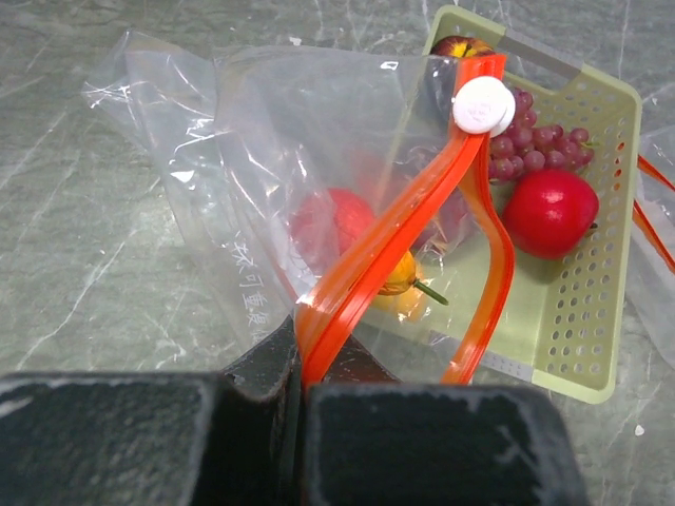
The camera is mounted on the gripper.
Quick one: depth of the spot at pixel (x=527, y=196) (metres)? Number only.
0.351
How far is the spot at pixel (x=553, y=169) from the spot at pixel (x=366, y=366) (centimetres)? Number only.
35.2
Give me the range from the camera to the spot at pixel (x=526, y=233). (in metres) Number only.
0.354
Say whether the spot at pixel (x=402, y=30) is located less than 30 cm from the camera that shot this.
no
